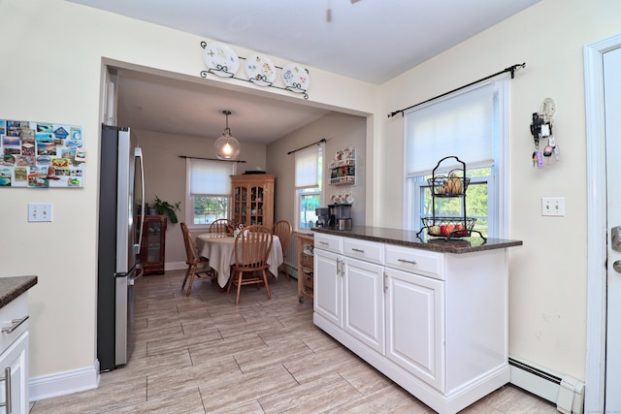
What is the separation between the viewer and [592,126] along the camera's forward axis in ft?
5.18

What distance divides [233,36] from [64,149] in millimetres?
1456

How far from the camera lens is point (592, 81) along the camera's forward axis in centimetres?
158

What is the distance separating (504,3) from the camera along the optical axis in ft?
6.05

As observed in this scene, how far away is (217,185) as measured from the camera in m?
5.55

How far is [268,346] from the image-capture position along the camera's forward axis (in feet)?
7.75

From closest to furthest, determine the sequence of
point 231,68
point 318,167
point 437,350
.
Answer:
point 437,350 < point 231,68 < point 318,167

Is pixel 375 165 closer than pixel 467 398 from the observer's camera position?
No

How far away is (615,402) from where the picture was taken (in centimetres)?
150

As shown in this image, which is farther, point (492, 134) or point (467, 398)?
point (492, 134)

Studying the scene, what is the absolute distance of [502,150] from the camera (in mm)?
1988

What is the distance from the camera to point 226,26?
2113 millimetres

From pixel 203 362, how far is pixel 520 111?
2.91m

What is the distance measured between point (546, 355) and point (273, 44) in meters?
2.97

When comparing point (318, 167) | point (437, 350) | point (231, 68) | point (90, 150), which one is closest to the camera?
point (437, 350)

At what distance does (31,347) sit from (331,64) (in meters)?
3.08

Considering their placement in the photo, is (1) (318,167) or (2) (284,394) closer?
(2) (284,394)

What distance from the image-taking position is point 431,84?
2.53 meters

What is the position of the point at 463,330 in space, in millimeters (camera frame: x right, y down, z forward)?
(879, 709, 1606)

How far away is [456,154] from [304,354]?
204 centimetres

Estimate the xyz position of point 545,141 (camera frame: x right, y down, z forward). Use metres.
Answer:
(1.49, -0.42, 1.77)

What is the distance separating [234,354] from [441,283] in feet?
5.54

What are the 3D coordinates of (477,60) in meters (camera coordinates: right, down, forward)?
(1.30, -1.14, 2.17)
